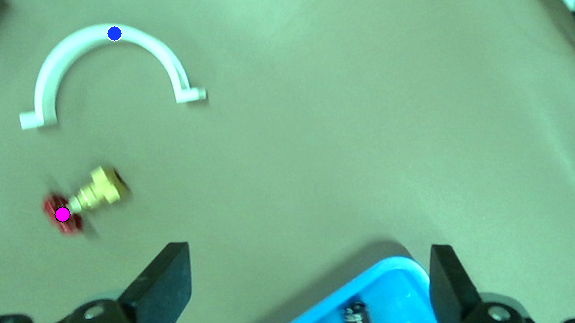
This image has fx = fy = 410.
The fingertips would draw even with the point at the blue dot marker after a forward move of 298 mm.
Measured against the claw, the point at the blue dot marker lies left.
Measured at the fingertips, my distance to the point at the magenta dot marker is 393 mm.
